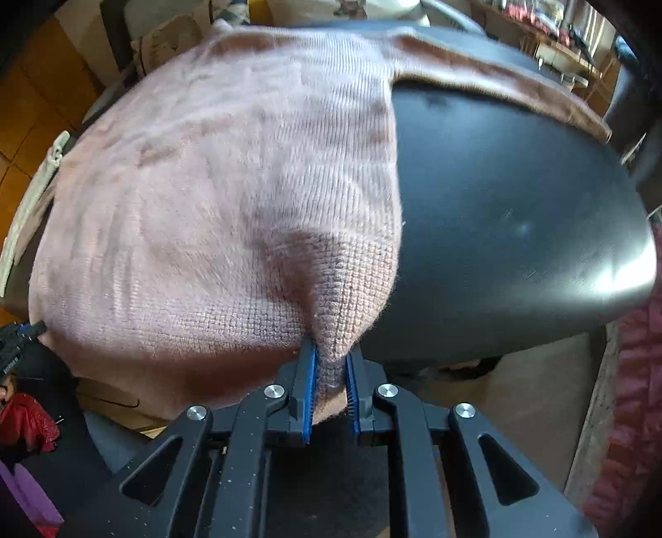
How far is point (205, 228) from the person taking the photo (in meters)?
0.14

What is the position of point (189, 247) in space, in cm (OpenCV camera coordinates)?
(-8.1, -1.6, 13.4)

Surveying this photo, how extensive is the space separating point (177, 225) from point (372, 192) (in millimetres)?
121

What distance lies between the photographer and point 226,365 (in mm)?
113

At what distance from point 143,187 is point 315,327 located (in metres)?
0.18

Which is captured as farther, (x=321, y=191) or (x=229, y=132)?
(x=229, y=132)

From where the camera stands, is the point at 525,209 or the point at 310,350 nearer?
the point at 310,350

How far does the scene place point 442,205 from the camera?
0.516ft

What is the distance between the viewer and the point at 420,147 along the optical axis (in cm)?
17.3

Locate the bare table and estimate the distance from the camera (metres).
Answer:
[517, 207], 0.151 metres

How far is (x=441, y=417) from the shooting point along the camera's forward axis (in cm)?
6.3

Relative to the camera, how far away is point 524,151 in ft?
0.55

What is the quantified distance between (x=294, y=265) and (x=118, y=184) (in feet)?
0.67

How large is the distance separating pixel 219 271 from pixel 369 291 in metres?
0.08

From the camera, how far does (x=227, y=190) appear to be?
0.476 feet

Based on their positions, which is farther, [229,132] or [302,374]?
[229,132]

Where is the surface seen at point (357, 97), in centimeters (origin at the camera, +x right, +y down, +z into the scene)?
(2.3, -13.6, 15.9)

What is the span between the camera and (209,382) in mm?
120
